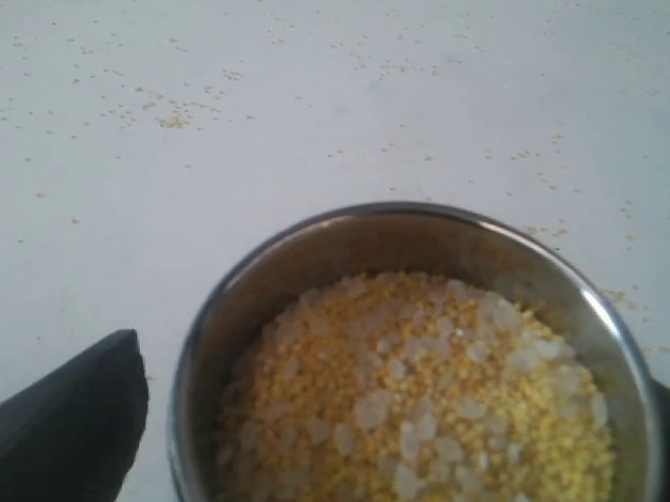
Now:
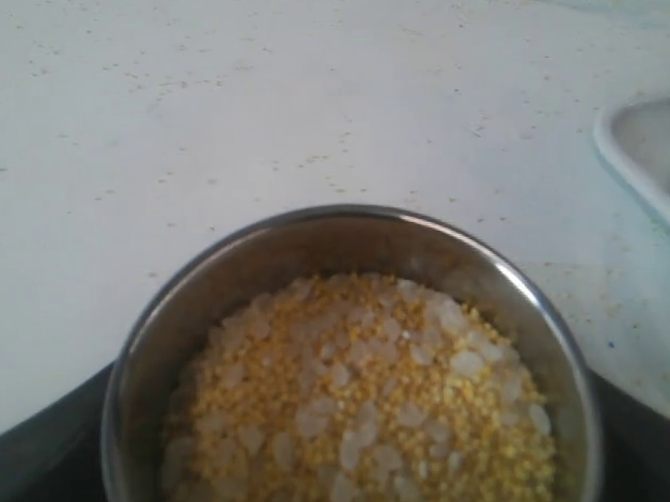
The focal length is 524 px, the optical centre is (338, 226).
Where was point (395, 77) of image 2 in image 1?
[610, 91]
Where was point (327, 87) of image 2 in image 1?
[538, 91]
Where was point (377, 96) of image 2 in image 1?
[590, 107]
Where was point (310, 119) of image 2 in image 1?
[521, 117]
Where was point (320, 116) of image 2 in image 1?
[530, 117]
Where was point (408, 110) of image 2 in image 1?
[624, 125]
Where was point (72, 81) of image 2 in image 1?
[303, 54]
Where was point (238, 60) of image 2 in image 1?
[451, 55]
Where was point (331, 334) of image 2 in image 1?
moved
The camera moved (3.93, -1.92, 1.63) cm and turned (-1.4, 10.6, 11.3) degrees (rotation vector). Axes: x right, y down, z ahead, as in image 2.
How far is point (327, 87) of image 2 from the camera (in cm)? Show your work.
Same point in image 1: (538, 91)
Lens distortion: small
Corrected for the turn = (538, 91) rotated by (1.4, -10.6, -11.3) degrees = (405, 58)
Disparity in x = 405 - 327 = 78 px
Pixels from centre = 405 - 338 = 67 px
Depth = (focal length × move right - pixels from centre × move ahead) / disparity = (524 × 3.93 - 67 × 1.63) / 78 = (2059.32 - 109.21) / 78 = 1950.11 / 78 = 25.0 cm
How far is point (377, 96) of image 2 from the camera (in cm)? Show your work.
Same point in image 1: (590, 107)
Lens distortion: small
Corrected for the turn = (590, 107) rotated by (1.4, -10.6, -11.3) degrees = (454, 66)
Disparity in x = 454 - 377 = 77 px
Pixels from centre = 454 - 338 = 116 px
Depth = (focal length × move right - pixels from centre × move ahead) / disparity = (524 × 3.93 - 116 × 1.63) / 77 = (2059.32 - 189.08) / 77 = 1870.24 / 77 = 24.3 cm
